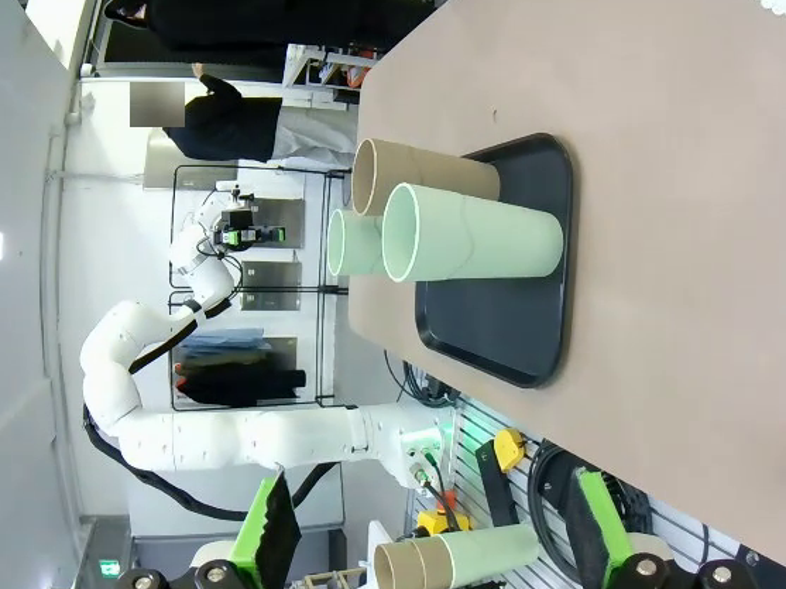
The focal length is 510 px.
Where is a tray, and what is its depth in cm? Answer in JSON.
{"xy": [504, 326], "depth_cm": 57.2}
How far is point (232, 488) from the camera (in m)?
4.118
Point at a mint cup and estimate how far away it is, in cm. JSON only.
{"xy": [440, 235], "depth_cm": 41.1}
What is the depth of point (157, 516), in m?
3.841
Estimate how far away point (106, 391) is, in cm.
78.9
